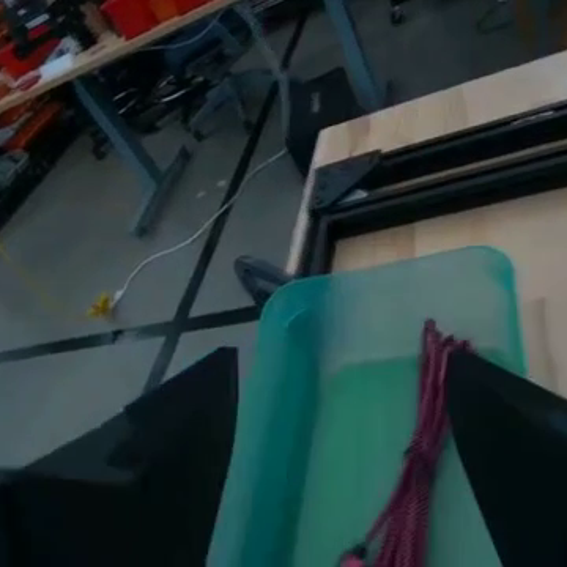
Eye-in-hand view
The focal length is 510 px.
gap fingertips the teal bin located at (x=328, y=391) (inches): 7.2
